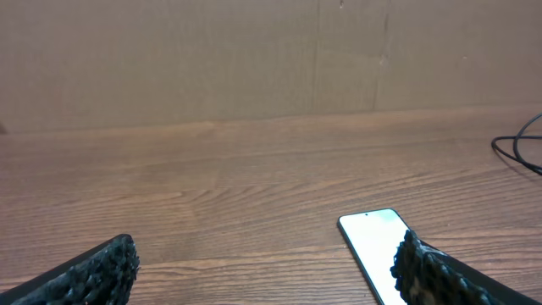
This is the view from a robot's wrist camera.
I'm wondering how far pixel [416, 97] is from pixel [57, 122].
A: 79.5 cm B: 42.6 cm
A
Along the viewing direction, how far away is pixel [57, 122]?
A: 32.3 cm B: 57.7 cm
B
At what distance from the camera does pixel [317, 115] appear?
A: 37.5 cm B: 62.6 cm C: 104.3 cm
B
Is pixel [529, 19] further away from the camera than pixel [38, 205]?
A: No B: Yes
B
